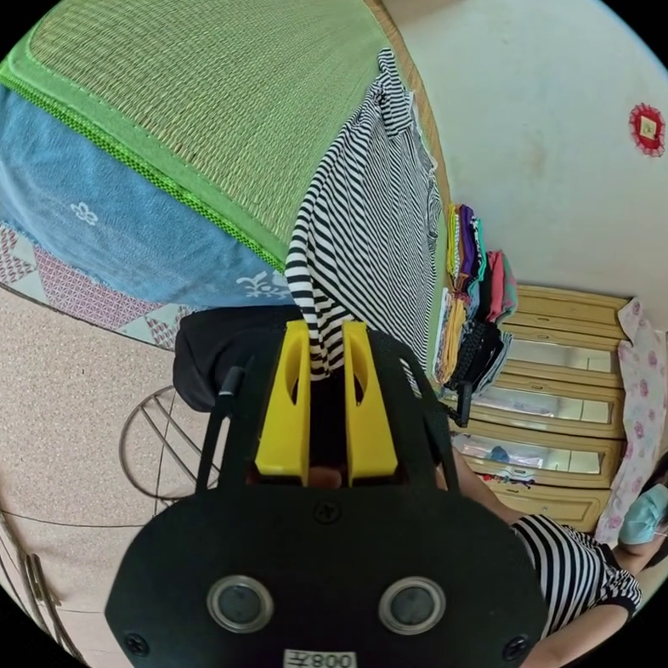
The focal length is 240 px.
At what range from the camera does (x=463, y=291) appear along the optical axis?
1.181m

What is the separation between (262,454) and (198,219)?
135mm

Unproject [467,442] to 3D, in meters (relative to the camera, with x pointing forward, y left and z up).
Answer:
(1.375, -0.896, -0.724)

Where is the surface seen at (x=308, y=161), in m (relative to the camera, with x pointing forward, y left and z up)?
(0.177, 0.022, 0.150)

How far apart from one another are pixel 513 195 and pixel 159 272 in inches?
53.47

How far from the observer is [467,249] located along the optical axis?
0.970 metres

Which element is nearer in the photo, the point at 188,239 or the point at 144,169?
the point at 144,169

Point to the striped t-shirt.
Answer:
[374,206]

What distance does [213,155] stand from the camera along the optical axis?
0.352 ft

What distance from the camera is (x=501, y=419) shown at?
131.2 centimetres

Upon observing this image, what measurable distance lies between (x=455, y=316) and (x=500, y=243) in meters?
0.717

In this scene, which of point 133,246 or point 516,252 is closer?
point 133,246

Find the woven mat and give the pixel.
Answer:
[196,70]

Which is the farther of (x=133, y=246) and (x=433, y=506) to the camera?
(x=133, y=246)

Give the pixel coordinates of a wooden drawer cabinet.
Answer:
[561, 427]

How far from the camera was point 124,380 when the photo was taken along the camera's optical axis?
1.543 feet

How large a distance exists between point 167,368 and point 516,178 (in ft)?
4.987

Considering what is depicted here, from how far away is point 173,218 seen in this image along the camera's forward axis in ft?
0.381

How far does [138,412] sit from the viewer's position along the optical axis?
1.669 ft

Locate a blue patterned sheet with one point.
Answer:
[86,206]

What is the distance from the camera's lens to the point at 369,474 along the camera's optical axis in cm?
6.2
